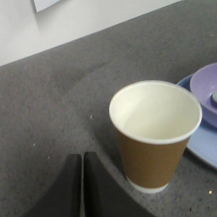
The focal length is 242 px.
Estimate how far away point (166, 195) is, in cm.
30.1
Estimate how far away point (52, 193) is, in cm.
8.0
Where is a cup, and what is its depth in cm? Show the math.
Location: (152, 133)
Edge pixels: (124, 171), (170, 83)
Span in pixels = sqrt((170 - 124)^2 + (171 - 83)^2) = 99 px
Real span ≈ 11.8 cm
Depth = focal length * real span / span in pixels = 242 * 11.8 / 99 = 28.8 cm
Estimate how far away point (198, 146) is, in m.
0.316
